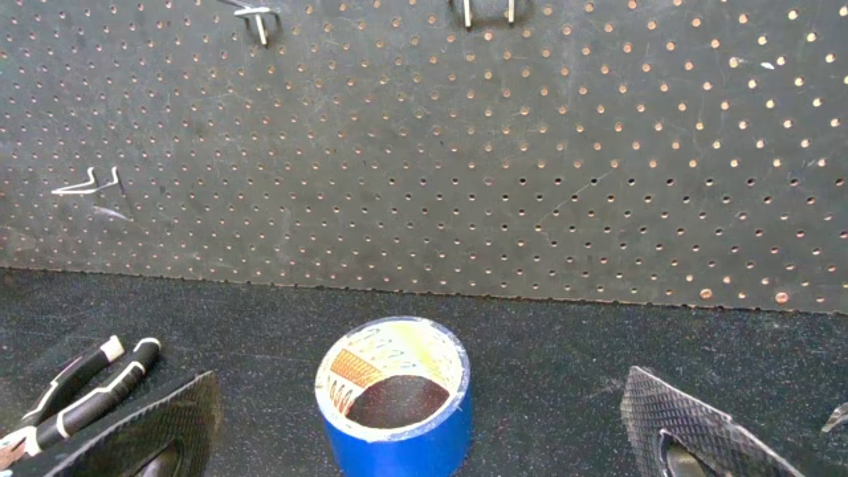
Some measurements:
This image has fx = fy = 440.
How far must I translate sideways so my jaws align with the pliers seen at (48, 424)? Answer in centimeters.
left: 25.4 centimeters
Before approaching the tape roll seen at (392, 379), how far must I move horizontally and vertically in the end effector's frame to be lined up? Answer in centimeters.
left: 2.4 centimeters, then down: 15.8 centimeters
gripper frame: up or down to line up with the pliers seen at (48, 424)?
down
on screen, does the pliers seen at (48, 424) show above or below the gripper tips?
below
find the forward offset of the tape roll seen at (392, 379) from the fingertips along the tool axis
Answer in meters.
0.151 meters
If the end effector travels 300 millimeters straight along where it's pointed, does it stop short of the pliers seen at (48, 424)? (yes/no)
no
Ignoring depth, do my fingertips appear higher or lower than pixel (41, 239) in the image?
lower
